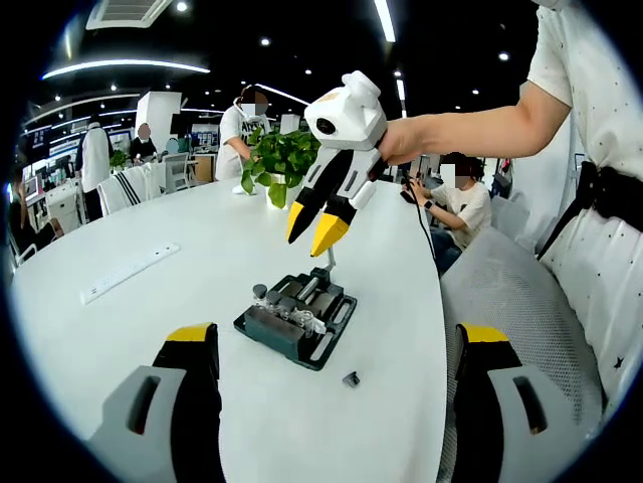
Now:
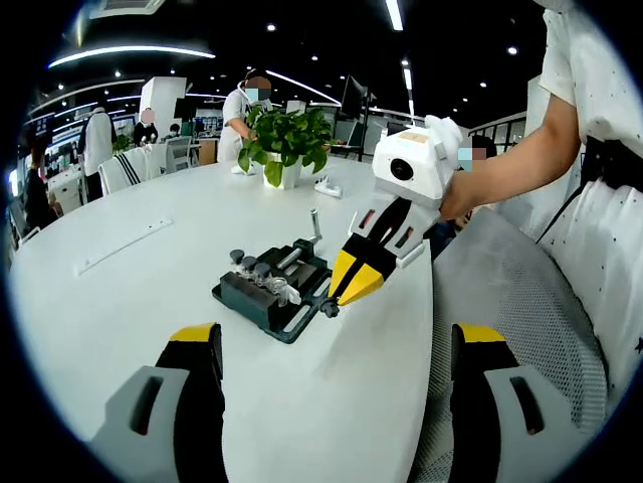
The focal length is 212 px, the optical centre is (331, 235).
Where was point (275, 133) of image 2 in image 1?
[278, 154]
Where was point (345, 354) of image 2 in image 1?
[369, 376]
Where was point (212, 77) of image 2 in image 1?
[207, 92]
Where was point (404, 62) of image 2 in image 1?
[397, 73]
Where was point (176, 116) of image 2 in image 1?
[172, 132]
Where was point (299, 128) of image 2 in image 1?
[302, 148]
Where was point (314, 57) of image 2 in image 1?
[308, 71]
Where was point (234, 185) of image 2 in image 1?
[237, 207]
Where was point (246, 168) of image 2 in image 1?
[249, 190]
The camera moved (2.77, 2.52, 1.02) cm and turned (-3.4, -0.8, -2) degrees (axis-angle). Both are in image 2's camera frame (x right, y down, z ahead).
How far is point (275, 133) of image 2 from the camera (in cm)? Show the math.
Same point in image 1: (278, 154)
Lens distortion: too large to triangulate
Depth ≈ 62.1 cm
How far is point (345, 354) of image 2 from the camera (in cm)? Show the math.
Same point in image 1: (369, 376)
Lens distortion: too large to triangulate
Depth ≈ 21.0 cm
